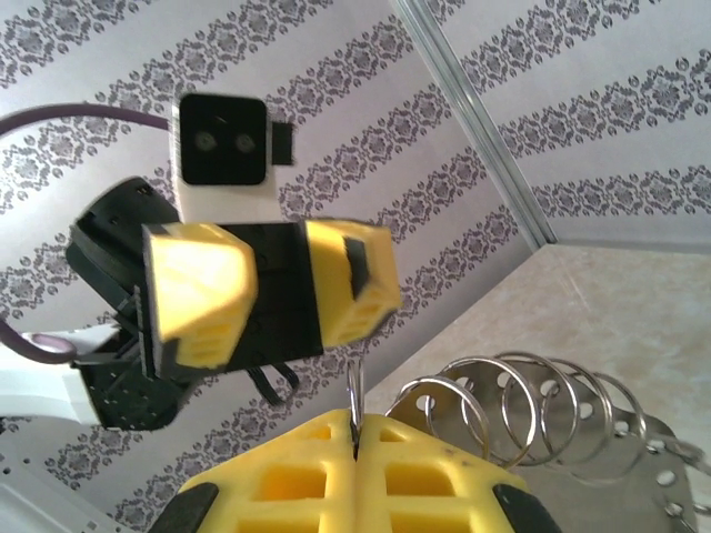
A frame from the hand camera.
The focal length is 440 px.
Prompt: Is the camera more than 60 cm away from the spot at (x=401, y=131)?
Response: Yep

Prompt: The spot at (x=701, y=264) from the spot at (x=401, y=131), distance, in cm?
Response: 49.6 cm

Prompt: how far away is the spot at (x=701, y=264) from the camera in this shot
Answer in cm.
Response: 53.9 cm

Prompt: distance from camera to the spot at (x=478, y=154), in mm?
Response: 838 mm

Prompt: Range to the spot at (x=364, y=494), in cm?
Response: 6.2 cm

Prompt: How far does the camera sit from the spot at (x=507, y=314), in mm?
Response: 710 mm

